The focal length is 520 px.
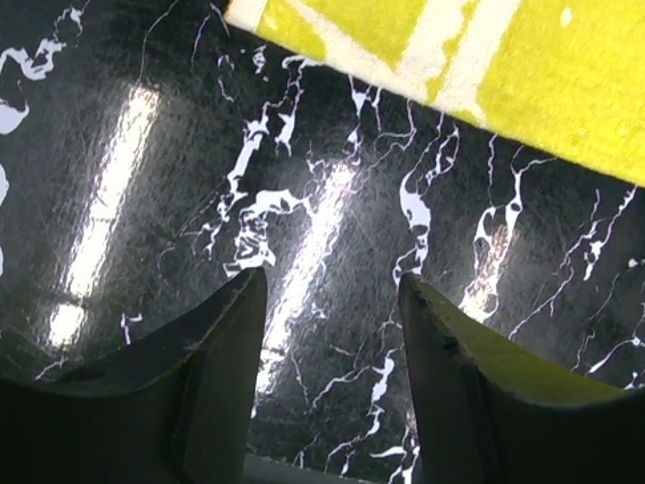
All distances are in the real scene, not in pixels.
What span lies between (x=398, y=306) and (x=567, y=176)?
13.0cm

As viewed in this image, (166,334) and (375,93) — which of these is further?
(375,93)

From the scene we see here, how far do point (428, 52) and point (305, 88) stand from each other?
67mm

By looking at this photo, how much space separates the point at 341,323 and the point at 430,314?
0.200m

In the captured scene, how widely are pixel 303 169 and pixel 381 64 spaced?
0.068 m

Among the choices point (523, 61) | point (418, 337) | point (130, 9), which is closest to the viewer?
point (418, 337)

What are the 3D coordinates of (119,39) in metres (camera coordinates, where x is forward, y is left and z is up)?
(0.249, 0.099, 0.099)

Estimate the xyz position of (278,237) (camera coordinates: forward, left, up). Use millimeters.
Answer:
(288, 24, 3)

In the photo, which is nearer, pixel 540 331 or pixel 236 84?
pixel 236 84

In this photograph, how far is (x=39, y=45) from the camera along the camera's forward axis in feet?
0.801

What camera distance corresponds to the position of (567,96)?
0.933 feet

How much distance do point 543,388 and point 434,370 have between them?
0.037 metres

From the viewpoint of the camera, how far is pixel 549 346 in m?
0.338

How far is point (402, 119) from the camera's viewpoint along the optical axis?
0.283m

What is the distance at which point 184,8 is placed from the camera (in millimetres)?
250

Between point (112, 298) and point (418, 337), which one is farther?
point (112, 298)

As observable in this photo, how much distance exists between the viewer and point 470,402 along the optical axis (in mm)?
78

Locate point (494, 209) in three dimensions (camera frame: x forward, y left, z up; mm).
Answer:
(306, -103, 20)

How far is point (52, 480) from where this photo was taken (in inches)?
1.89

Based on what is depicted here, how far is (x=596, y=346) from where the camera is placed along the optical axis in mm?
344

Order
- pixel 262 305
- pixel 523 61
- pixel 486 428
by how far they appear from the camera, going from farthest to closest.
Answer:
pixel 523 61
pixel 262 305
pixel 486 428

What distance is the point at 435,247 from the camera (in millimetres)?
306

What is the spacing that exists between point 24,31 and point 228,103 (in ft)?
0.323
